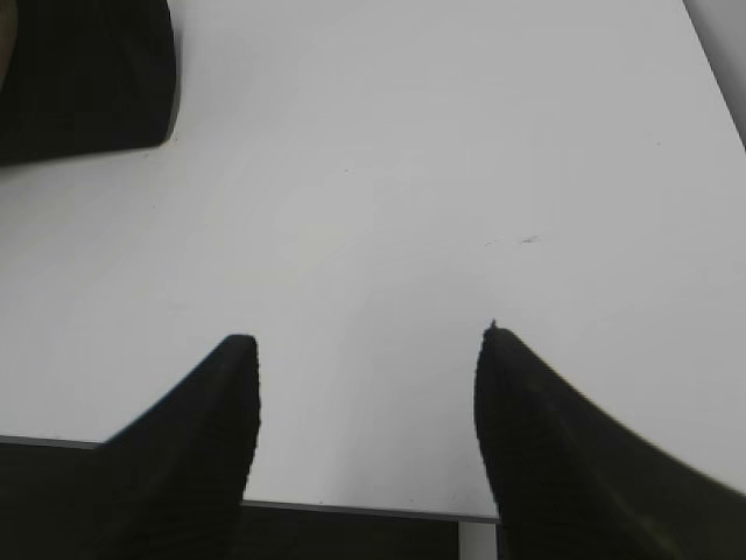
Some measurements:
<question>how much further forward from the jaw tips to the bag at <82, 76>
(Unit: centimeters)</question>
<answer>Something like 30.0 cm.</answer>
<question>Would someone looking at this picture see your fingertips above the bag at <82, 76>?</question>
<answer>Nope.</answer>
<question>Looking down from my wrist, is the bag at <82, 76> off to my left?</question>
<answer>Yep</answer>
